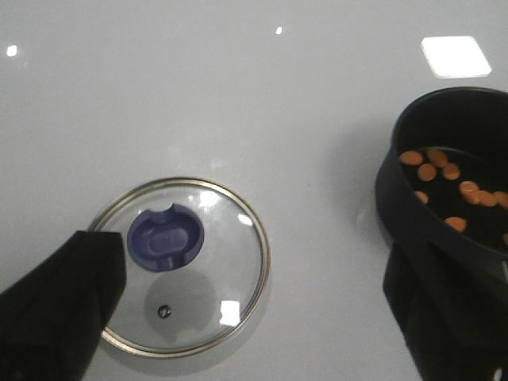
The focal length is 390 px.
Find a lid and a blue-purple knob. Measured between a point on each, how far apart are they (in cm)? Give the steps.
Lid: pixel (196, 242), depth ≈ 31.3 cm
Blue-purple knob: pixel (164, 240), depth ≈ 32.0 cm
Difference in the image plane ≈ 2.7 cm
Depth difference = 32.0 - 31.3 = 0.7 cm
Distance = √(difference in the image plane² + depth difference²) = √(2.7² + 0.7²) = 2.8 cm
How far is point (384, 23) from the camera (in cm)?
55.0
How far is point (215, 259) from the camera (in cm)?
36.1
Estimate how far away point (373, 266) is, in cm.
35.7
